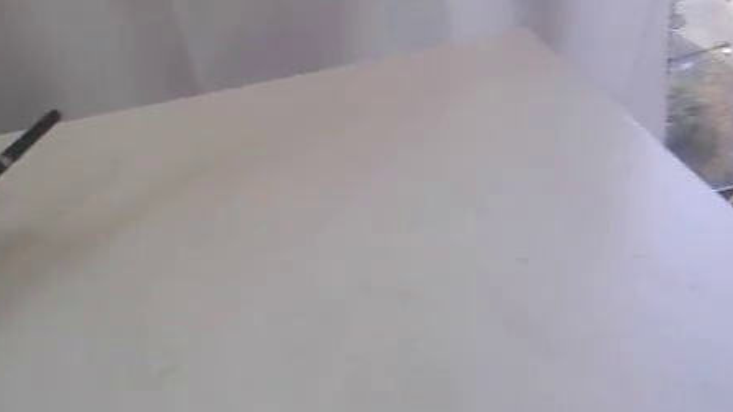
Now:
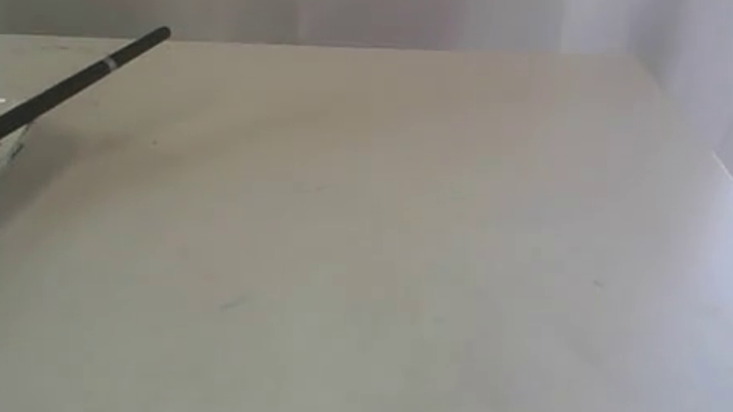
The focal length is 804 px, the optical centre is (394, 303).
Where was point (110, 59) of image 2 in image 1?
[3, 157]
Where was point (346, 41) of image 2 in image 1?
[244, 79]
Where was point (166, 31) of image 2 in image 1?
[56, 114]
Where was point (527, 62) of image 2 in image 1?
[423, 60]
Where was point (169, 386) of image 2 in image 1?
out of view
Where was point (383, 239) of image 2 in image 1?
[304, 272]
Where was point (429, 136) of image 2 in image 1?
[336, 156]
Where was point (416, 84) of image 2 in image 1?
[316, 107]
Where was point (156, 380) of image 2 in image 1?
out of view
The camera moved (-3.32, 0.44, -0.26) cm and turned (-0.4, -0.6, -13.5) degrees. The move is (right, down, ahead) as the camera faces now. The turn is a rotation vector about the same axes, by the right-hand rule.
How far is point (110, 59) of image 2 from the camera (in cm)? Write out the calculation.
In image 1: (3, 157)
Lens distortion: small
With the camera's turn undone = (3, 157) rotated by (0.4, 0.6, 13.5) degrees = (58, 66)
Parallax in x = 58 - 110 = -52 px
Pixels from centre = 58 - 394 = -336 px
Depth = (focal length * move right - pixels from centre * move ahead) / parallax = (804 * (-3.32) - (-336) * (-0.26)) / (-52) = (-2669.28 - 87.36) / (-52) = -2756.64 / (-52) = 53.0 cm
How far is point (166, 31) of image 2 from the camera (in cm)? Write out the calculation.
In image 1: (56, 114)
Lens distortion: small
With the camera's turn undone = (56, 114) rotated by (0.4, 0.6, 13.5) degrees = (119, 36)
Parallax in x = 119 - 166 = -47 px
Pixels from centre = 119 - 394 = -275 px
Depth = (focal length * move right - pixels from centre * move ahead) / parallax = (804 * (-3.32) - (-275) * (-0.26)) / (-47) = (-2669.28 - 71.5) / (-47) = -2740.78 / (-47) = 58.3 cm
